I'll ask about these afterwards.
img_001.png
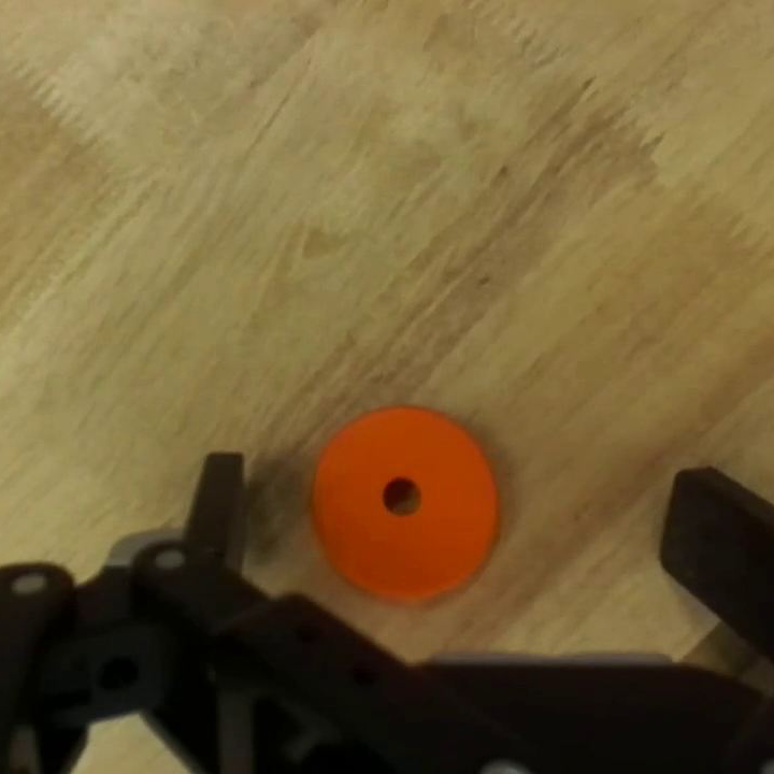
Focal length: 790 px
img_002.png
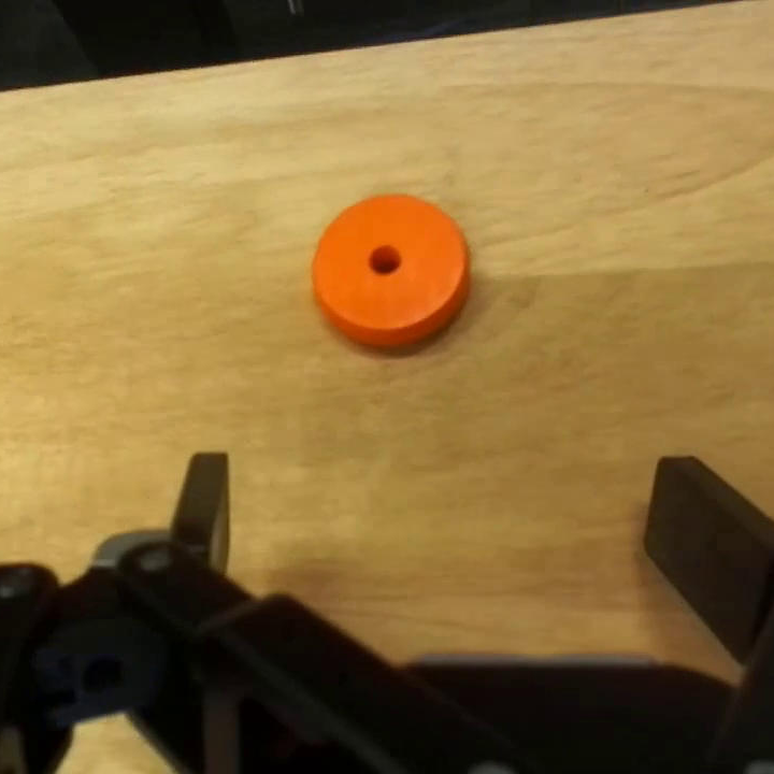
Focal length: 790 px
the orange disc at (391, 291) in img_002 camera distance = 0.183 metres
